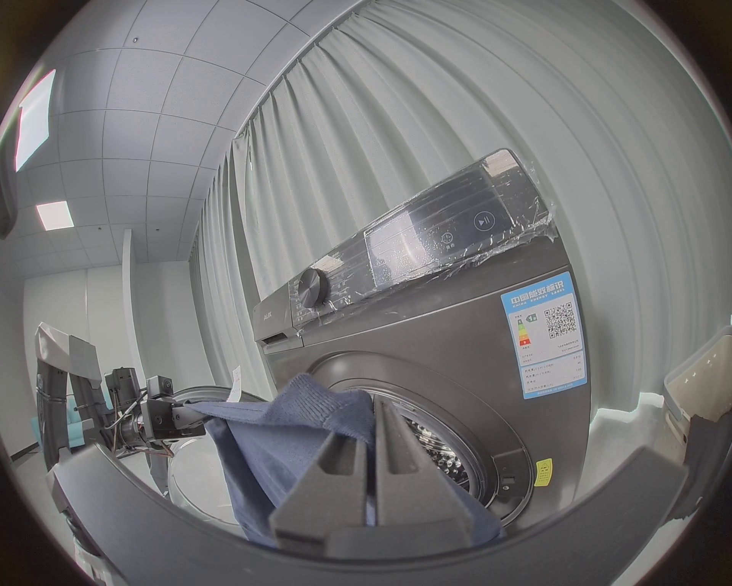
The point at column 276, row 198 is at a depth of 1189 millimetres.
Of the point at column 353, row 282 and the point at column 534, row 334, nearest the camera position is the point at column 534, row 334.
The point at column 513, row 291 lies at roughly 151 millimetres from the camera.
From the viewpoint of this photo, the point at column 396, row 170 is 746 millimetres away.
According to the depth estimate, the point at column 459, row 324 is 184 millimetres from the camera.
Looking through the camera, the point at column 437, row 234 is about 182 millimetres away.
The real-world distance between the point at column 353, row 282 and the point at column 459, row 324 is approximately 133 millimetres.
